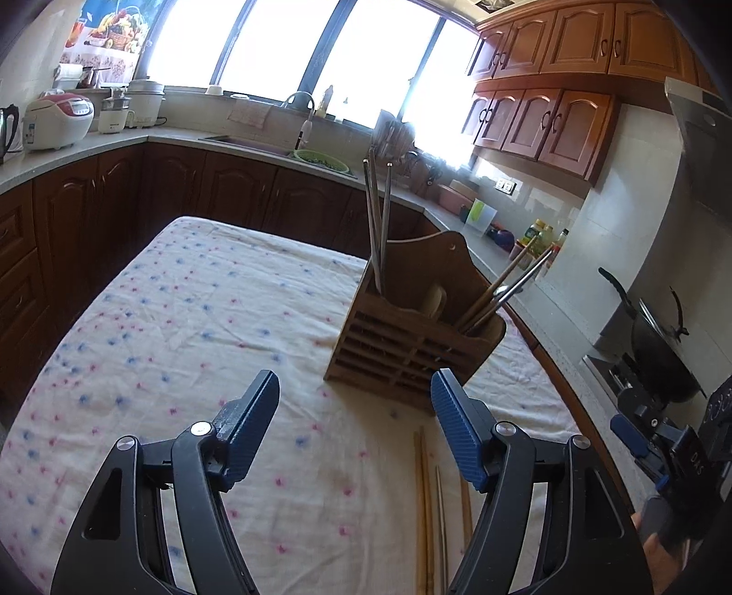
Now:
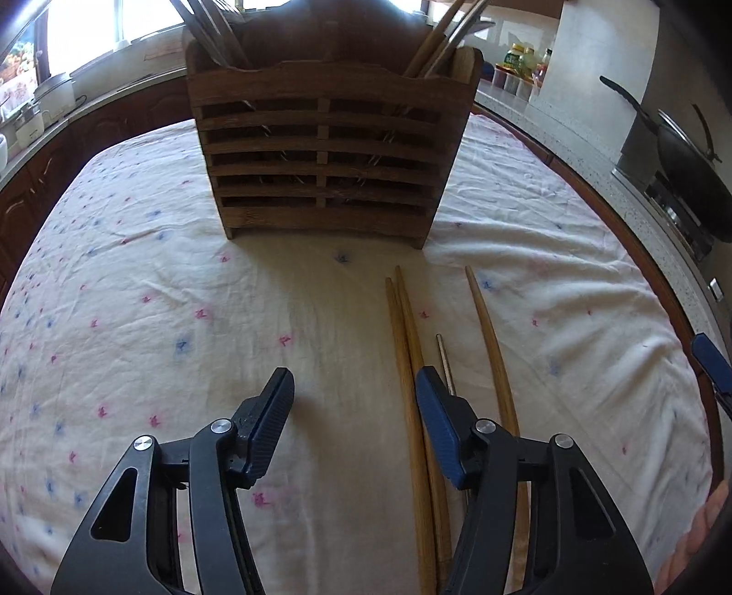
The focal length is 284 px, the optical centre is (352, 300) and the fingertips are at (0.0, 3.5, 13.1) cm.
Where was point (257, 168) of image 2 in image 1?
[366, 353]
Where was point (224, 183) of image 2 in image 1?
[343, 352]
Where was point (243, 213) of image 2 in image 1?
[344, 371]
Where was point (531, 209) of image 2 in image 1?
[507, 393]
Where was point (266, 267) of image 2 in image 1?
[351, 408]
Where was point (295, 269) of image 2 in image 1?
[368, 415]
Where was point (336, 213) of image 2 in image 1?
[396, 388]
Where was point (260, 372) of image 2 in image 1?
[348, 467]
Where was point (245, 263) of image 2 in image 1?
[338, 402]
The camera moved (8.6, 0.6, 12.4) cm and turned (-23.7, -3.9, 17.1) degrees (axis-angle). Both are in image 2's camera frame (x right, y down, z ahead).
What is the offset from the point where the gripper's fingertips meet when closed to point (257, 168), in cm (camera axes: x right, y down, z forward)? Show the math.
Match in image 1: (366, 353)
Lens distortion: too large to triangulate
Depth by eye ≈ 14.0 cm
Right of the camera ≈ -5.3 cm
Down from the camera ≈ -7.4 cm
From the fingertips = (right, down, depth) - fingertips = (-5.3, -7.4, 14.0) - (0.0, 3.5, 13.1) = (-5.3, -10.9, 0.9) cm
Would closing now pinch that exact spot? no
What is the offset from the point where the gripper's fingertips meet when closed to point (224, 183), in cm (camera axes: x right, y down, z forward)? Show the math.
Match in image 1: (343, 352)
Lens distortion: too large to triangulate
Depth by eye ≈ 14.8 cm
Right of the camera ≈ -7.7 cm
Down from the camera ≈ -7.1 cm
From the fingertips = (right, down, depth) - fingertips = (-7.7, -7.1, 14.8) - (0.0, 3.5, 13.1) = (-7.7, -10.6, 1.7) cm
Would closing now pinch that exact spot? no
